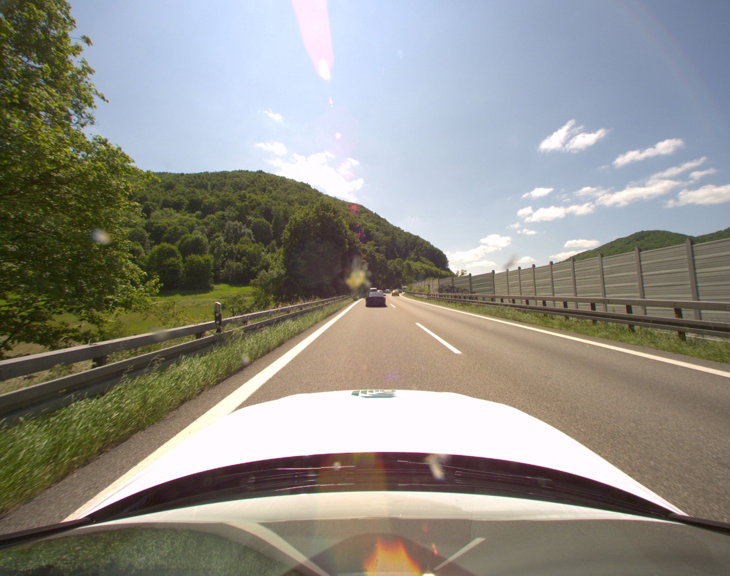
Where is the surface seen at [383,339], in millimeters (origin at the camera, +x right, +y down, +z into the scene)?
(409, 1604, 8419)

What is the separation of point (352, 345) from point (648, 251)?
13998 millimetres

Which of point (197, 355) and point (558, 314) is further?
point (558, 314)

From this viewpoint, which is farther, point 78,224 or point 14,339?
point 78,224

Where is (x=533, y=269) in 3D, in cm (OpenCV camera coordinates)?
(1235, -126, 2062)

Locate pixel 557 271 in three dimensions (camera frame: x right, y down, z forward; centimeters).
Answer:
(1234, -99, 1798)

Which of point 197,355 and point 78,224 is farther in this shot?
point 78,224

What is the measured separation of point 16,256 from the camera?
4.92 meters

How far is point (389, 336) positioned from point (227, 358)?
16.9 feet

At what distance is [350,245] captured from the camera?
185 ft

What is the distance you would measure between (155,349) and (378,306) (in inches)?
849

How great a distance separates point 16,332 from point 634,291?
22.0 meters

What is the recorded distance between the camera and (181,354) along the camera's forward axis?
14.2 ft

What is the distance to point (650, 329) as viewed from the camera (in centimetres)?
780

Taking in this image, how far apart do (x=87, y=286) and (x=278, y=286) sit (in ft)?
115

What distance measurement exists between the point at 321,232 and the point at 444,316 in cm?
3309

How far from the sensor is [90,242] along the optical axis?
5759mm

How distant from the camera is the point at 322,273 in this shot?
153 feet

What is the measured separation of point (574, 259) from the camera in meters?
16.5

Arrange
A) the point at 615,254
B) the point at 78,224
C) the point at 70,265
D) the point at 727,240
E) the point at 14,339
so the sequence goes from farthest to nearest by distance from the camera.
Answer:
the point at 615,254
the point at 727,240
the point at 78,224
the point at 14,339
the point at 70,265

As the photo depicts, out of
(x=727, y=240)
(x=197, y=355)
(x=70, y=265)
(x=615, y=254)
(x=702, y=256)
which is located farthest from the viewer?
(x=615, y=254)

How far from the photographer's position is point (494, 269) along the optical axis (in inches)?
1078

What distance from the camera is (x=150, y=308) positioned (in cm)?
831
